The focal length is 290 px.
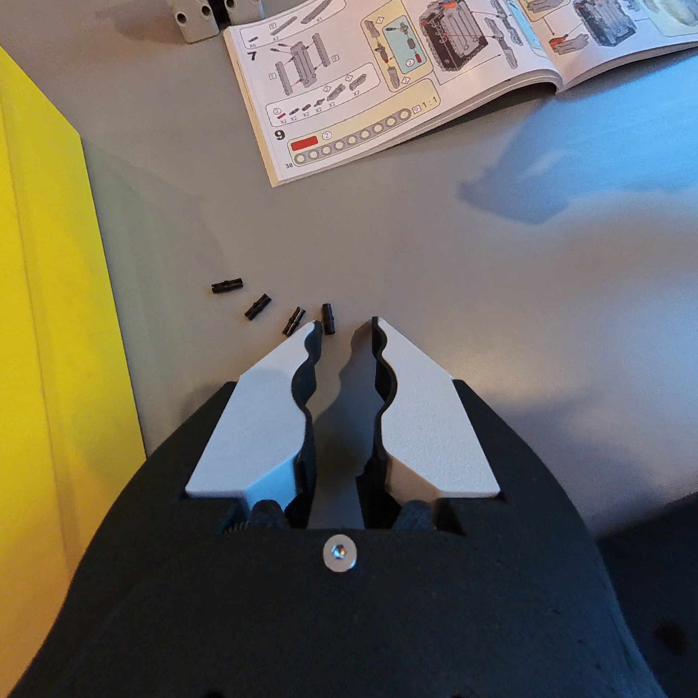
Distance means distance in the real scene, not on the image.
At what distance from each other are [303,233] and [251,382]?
10.6cm

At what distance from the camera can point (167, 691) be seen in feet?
0.122

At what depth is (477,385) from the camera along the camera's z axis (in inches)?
5.80

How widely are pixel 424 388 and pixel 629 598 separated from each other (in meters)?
0.118

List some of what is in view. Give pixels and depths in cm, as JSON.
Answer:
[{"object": "open instruction booklet", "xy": [377, 83], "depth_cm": 17.7}, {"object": "yellow bin", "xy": [40, 340], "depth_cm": 10.8}, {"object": "grey table", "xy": [472, 302], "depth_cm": 15.6}]

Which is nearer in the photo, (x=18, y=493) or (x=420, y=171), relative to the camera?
(x=18, y=493)

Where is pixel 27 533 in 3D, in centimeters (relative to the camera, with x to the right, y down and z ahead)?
(-9.1, 5.2, 8.3)

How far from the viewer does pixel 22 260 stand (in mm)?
112

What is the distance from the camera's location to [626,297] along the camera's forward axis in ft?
0.501

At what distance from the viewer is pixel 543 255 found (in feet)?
0.523

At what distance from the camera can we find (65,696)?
37mm

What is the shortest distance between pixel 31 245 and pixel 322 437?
146 mm

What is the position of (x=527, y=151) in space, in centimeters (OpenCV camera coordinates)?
(10.4, -11.5, 17.2)

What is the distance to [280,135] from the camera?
17.9 centimetres

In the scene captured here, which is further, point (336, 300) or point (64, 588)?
point (336, 300)

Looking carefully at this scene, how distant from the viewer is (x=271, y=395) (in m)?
0.089

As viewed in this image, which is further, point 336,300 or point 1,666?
point 336,300

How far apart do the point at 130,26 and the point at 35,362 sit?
9.98 inches
